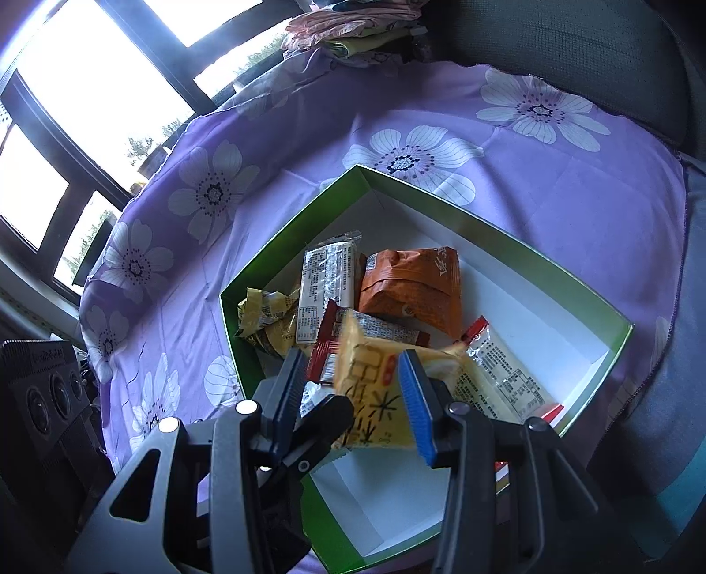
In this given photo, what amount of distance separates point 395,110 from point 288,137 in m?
0.22

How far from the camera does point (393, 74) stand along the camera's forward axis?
49.8 cm

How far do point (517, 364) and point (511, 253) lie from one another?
0.235 feet

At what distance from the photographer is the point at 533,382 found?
0.444 ft

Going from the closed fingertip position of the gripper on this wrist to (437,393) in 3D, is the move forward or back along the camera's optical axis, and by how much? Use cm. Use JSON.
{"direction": "back", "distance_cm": 4.2}

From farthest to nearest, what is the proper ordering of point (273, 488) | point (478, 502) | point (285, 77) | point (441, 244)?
point (285, 77)
point (441, 244)
point (273, 488)
point (478, 502)

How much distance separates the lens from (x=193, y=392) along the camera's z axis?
0.32 meters

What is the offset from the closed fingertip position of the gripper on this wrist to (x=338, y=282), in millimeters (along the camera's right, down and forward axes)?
(-14, -41, 93)

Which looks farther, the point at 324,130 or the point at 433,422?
the point at 324,130

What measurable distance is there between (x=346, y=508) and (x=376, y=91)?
0.69 metres

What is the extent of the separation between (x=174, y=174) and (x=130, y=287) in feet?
1.03

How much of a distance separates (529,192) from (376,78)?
1.565 ft

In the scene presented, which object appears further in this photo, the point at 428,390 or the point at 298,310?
the point at 298,310

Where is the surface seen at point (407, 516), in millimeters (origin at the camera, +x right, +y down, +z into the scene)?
(37, 160, 136)

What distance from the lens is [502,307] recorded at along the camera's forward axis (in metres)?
0.19

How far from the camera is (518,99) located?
332mm

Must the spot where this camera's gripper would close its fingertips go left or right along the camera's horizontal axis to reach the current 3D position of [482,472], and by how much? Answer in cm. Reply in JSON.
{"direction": "right", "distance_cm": 3.0}

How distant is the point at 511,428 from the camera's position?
67 mm

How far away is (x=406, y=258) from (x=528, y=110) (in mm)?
395

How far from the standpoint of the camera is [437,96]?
1.405 feet

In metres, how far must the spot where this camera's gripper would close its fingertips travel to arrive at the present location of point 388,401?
0.03

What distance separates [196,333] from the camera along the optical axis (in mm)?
377

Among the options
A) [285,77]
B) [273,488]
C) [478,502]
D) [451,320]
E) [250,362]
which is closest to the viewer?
[478,502]

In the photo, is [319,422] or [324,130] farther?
[324,130]

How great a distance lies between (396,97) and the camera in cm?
47.4

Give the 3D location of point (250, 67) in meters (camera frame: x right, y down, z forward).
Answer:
(-0.505, -1.063, 0.913)

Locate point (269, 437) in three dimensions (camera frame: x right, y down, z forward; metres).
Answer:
(-0.025, 0.045, 0.069)
